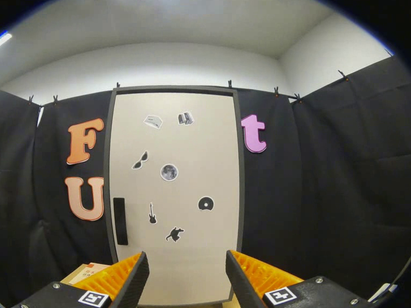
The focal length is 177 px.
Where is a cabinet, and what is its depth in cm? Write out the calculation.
Position in the image: (174, 195)
Opposite edges: (105, 197), (244, 197)
Size in the image = 244 - 105 = 139 px
Real size ≈ 36.5 cm
Depth = focal length · real size / size in the image = 177 · 36.5 / 139 = 46.5 cm
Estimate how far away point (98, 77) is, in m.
1.09
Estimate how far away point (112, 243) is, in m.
0.42
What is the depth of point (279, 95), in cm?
104.5
